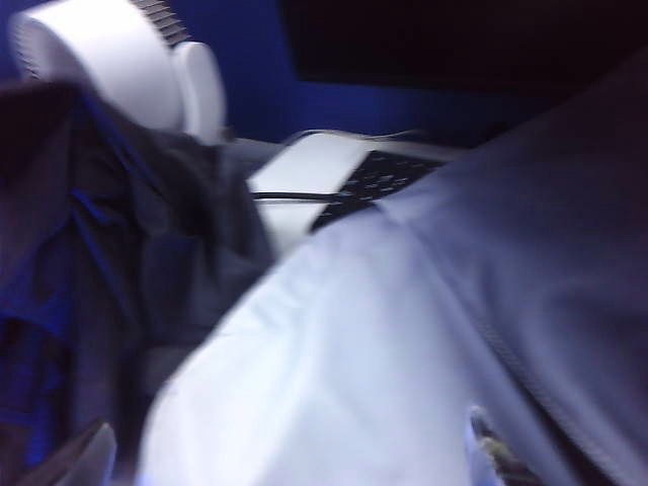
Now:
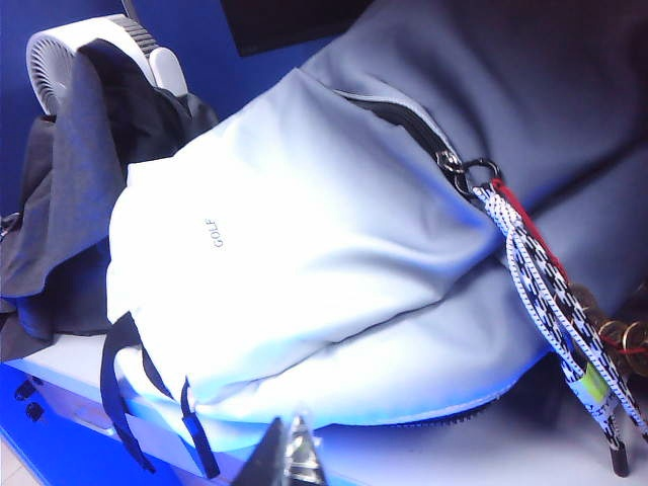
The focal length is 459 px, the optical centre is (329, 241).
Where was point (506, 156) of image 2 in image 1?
out of view
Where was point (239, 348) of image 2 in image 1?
out of view
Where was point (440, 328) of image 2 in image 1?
out of view
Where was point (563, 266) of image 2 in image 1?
out of view
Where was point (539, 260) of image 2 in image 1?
out of view
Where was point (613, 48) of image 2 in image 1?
out of view
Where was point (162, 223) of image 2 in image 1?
out of view
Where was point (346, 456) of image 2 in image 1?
out of view
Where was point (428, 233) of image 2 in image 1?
out of view
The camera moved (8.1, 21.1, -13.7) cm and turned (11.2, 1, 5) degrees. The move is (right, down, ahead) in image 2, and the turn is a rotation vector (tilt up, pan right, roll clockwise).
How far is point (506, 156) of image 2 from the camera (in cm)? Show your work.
Match in image 1: out of view, so can't triangulate
Depth ~ 24.3 cm
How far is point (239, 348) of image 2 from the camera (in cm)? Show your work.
Match in image 1: out of view, so can't triangulate
Depth ~ 26.2 cm
